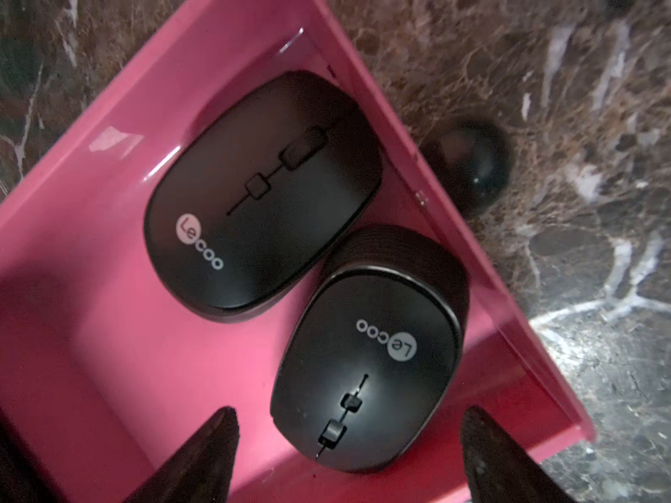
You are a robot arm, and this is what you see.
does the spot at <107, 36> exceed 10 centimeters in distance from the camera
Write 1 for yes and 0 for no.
1
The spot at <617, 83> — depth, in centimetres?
9.3
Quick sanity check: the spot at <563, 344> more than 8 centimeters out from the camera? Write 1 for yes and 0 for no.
1
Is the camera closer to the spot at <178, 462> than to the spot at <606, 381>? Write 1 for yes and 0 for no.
1
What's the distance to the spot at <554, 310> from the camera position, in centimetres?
11.9
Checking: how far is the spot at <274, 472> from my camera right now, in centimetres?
13.8
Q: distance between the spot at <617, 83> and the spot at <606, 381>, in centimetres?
11.1
